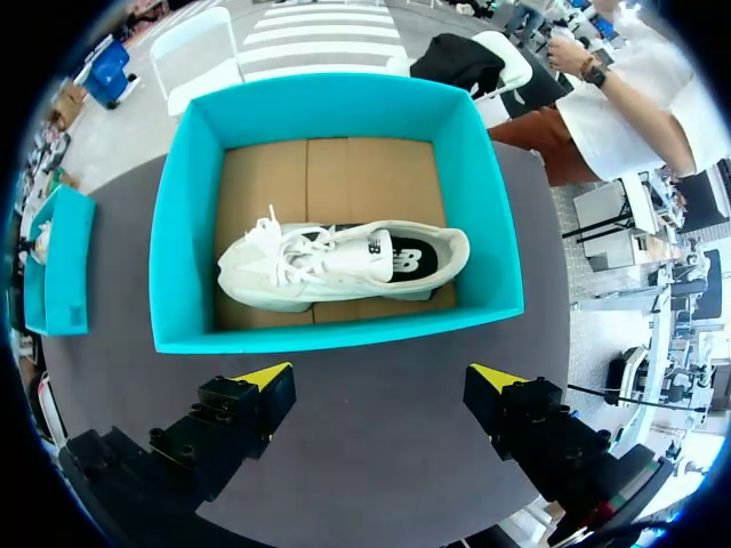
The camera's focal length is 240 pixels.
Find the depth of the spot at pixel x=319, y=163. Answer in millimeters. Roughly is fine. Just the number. 324
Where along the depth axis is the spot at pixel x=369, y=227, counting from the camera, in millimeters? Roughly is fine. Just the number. 229
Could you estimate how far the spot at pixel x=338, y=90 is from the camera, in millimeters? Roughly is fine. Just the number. 230
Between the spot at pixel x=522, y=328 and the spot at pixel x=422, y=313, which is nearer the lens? spot at pixel x=422, y=313
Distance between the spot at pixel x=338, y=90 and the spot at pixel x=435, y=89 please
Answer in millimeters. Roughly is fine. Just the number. 126
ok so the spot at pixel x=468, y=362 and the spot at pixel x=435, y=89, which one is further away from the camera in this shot spot at pixel x=468, y=362
